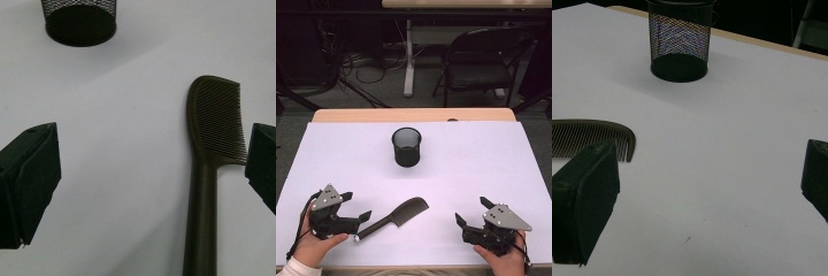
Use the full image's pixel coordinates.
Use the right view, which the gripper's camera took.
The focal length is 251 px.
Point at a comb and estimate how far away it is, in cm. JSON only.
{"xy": [572, 138], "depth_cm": 23.6}
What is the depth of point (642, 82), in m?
0.335
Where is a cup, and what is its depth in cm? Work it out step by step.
Position in the image: (679, 44)
Opposite edges: (650, 41), (708, 41)
Span in pixels = 708 − 650 = 58 px
Actual span ≈ 7.5 cm
Depth = focal length × actual span / span in pixels = 251 × 7.5 / 58 = 32.5 cm
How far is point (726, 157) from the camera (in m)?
0.236
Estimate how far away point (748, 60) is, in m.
0.403
